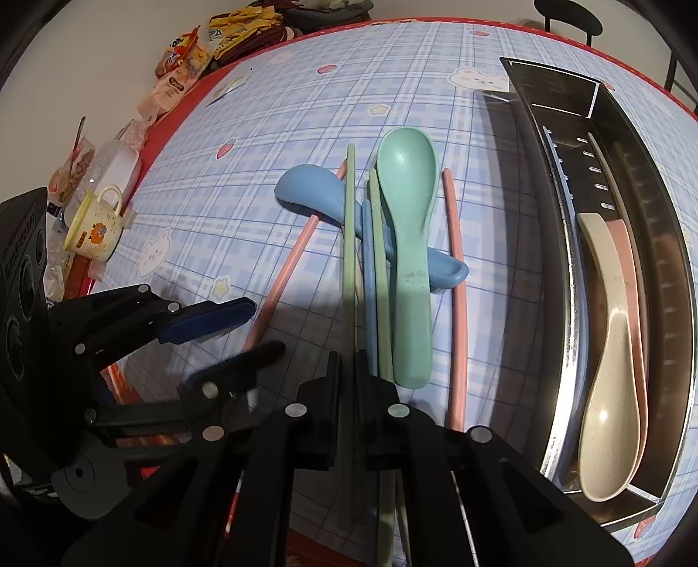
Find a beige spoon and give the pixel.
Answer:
[604, 392]

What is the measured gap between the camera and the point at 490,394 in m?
0.105

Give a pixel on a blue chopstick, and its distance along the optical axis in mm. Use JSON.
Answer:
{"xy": [370, 305], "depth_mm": 125}

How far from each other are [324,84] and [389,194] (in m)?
0.202

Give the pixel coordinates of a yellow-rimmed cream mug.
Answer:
(98, 227)

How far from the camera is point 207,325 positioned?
0.452 ft

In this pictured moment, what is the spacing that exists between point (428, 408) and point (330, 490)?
6.9cm

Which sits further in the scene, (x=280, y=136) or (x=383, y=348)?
(x=280, y=136)

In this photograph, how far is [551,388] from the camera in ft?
0.247

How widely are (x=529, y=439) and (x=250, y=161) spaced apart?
28.9 centimetres

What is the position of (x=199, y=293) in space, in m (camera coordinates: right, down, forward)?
(-0.114, 0.002, 0.186)

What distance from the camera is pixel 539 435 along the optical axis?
0.074 meters

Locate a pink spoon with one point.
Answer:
[628, 279]

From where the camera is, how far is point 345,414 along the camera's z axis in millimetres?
113

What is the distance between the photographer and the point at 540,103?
136 millimetres

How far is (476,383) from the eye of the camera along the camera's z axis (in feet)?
0.357

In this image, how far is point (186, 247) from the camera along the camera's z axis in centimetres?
21.1

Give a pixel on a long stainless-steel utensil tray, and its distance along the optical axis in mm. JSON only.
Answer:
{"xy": [562, 349], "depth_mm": 68}

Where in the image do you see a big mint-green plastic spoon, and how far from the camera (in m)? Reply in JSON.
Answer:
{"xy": [408, 244], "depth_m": 0.122}

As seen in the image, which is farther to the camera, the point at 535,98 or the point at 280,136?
the point at 280,136

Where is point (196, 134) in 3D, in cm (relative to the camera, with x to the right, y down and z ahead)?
(-22.9, -23.7, 30.9)

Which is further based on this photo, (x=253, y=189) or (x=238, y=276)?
(x=253, y=189)

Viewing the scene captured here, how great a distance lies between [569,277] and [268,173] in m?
0.216
